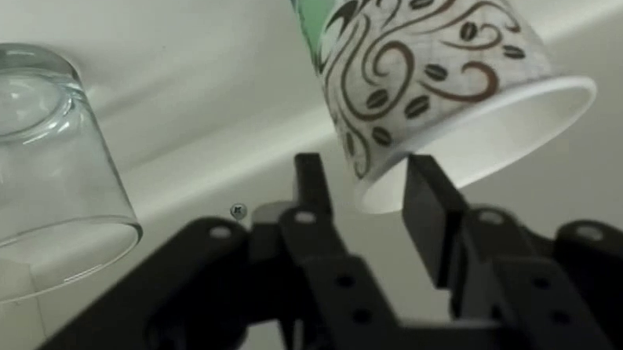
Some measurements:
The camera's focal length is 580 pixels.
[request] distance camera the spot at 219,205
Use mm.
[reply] 453 millimeters
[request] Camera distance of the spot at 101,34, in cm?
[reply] 23.7 centimeters
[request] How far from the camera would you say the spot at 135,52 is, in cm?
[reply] 26.0 centimeters
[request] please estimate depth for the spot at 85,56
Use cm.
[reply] 24.6 centimeters
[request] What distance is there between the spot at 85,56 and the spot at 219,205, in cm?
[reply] 22.3 centimeters
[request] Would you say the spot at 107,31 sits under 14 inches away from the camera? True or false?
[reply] True
